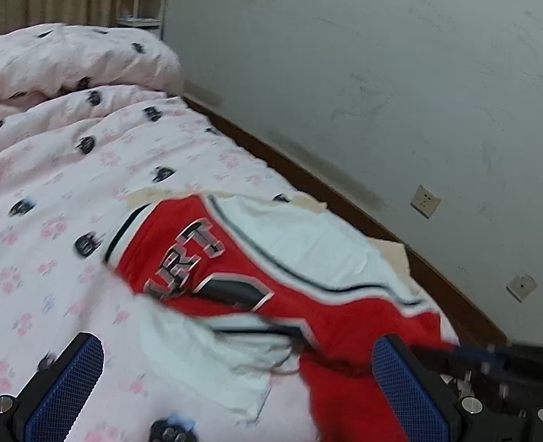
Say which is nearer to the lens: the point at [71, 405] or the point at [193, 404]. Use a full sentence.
Looking at the point at [71, 405] and the point at [193, 404], what sits nearer the lens is the point at [71, 405].
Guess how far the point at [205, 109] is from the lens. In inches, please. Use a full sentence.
From the viewpoint of this photo, the point at [205, 109] is 55.5 inches away.
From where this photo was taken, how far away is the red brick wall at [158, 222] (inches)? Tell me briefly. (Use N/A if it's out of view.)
N/A
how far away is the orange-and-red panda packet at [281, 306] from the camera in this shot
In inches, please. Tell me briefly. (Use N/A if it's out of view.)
N/A
